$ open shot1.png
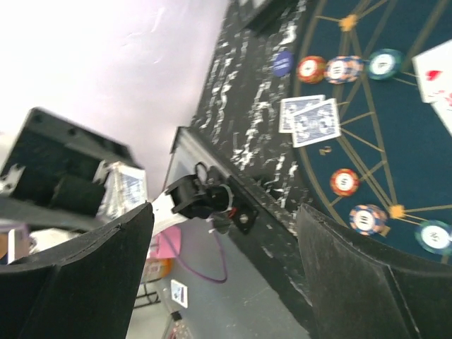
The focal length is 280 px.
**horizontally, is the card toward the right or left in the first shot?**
right

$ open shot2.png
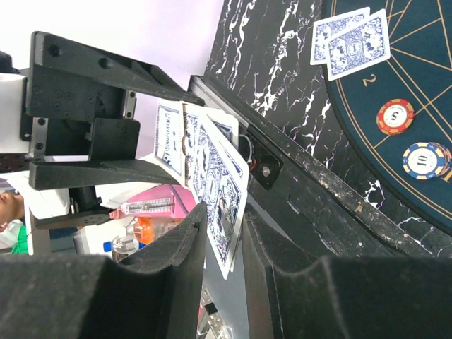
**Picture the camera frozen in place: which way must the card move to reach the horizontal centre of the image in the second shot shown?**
left

